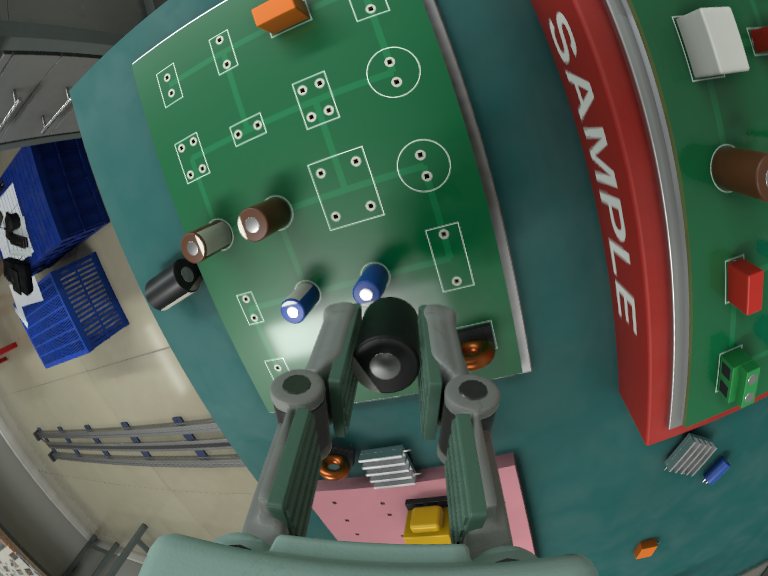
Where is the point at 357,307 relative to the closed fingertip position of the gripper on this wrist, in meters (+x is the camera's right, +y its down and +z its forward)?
(-0.011, -0.016, 0.005)

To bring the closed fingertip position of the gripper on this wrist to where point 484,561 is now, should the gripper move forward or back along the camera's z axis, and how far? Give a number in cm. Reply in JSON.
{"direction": "back", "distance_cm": 7.8}

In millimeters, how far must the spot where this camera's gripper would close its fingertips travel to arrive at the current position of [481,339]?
69

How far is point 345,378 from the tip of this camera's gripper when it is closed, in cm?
2.9

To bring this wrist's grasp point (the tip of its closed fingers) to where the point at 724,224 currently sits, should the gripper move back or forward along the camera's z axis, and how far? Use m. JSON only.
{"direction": "back", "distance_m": 0.028}

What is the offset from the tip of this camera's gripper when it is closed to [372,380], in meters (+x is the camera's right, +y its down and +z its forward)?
(-0.005, 0.007, -0.011)

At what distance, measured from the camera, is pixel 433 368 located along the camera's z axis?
0.11 metres

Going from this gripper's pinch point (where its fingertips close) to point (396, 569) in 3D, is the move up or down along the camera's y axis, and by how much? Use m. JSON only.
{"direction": "down", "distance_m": 0.017}

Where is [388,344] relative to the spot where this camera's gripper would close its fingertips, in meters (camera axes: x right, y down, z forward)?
(0.000, -0.006, -0.016)

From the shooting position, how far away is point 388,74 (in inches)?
6.11

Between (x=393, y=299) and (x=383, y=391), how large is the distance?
3.6cm

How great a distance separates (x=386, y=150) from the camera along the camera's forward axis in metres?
0.17

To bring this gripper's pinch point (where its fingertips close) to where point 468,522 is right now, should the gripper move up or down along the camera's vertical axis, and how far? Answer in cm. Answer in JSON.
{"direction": "down", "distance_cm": 2.4}

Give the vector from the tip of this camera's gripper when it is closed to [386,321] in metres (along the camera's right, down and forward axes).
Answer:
(-0.001, -0.012, -0.007)

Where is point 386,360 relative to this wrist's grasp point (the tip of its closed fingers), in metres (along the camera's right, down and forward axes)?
(-0.001, -0.001, -0.014)

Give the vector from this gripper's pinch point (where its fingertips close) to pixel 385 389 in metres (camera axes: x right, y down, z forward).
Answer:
(-0.001, 0.010, -0.010)

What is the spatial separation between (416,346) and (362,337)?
0.057 feet

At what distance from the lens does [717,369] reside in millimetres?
127

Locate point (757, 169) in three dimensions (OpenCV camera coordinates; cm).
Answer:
(11.3, -3.6, 7.6)

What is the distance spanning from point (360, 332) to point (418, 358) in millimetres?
22
